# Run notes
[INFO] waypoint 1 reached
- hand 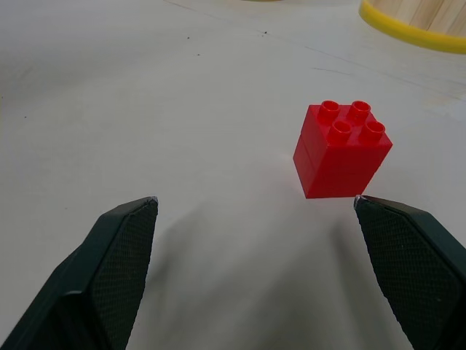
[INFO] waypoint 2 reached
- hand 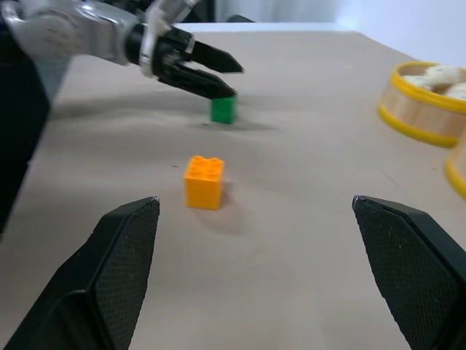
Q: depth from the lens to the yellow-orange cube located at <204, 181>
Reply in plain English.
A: The depth of the yellow-orange cube located at <204, 181> is 24.2 cm.
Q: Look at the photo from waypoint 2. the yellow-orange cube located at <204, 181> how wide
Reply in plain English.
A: A grasp on the yellow-orange cube located at <204, 181> requires a jaw opening of about 3.2 cm.
